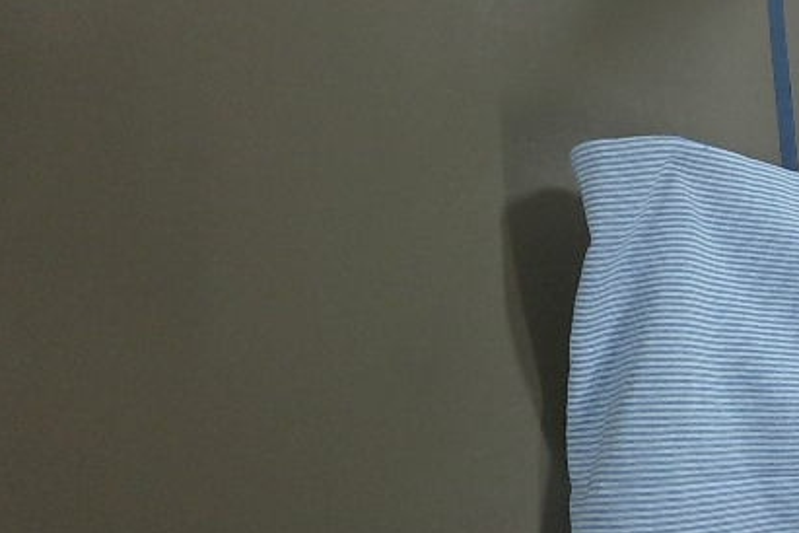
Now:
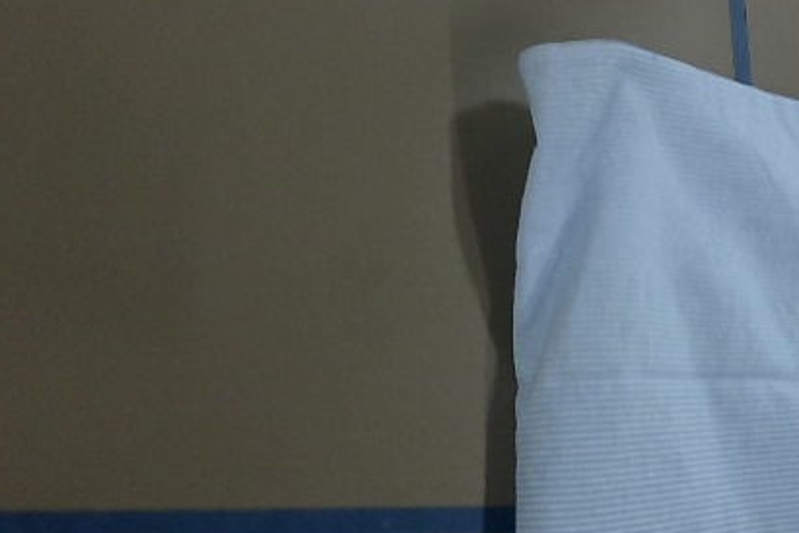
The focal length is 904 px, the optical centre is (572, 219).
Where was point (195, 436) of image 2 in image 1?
out of view
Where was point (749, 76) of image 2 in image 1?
[795, 156]
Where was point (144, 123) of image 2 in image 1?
[197, 226]
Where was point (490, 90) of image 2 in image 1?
[541, 177]
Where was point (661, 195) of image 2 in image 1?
[714, 289]
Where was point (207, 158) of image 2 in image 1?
[258, 261]
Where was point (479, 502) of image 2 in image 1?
out of view
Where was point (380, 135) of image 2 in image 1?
[430, 230]
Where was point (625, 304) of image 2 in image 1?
[678, 405]
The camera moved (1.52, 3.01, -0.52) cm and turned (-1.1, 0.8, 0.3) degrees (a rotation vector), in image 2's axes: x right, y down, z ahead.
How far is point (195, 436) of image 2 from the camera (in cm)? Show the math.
Match in image 1: out of view, so can't triangulate
Depth ≈ 28.7 cm
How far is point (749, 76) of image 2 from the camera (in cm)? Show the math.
Match in image 1: (795, 156)
Lens distortion: small
Without the rotation = (795, 156) rotated by (1.1, -0.8, -0.3) degrees = (782, 138)
Disparity in y = 138 - 76 = 62 px
Pixels from centre = 138 - 219 = -81 px
Depth = (focal length × move down - pixels from centre × move ahead) / disparity = (904 × 3.01 - (-81) × (-0.52)) / 62 = (2721.04 - 42.12) / 62 = 2678.92 / 62 = 43.2 cm
